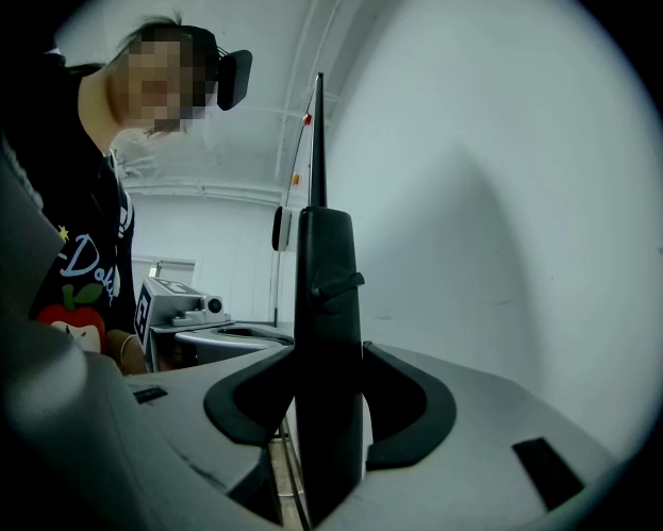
What distance is the surface at column 205, row 266 from the camera at?
Approx. 177.5 cm.
How far into the scene is the surface at column 466, row 225, counting from the camera?
Approx. 28.1 cm.
What's the length of the vector from the surface at column 239, row 300 to the surface at column 379, row 299?
Approx. 183.6 cm.
How far away does the surface at column 458, row 272 sit from the point where this was shot?
Approx. 29.7 cm.
Depth reading at the surface at column 239, row 300?
Approx. 181.2 cm.
Which is farther away in this picture, the surface at column 379, row 299 or the surface at column 466, row 354?
The surface at column 379, row 299.
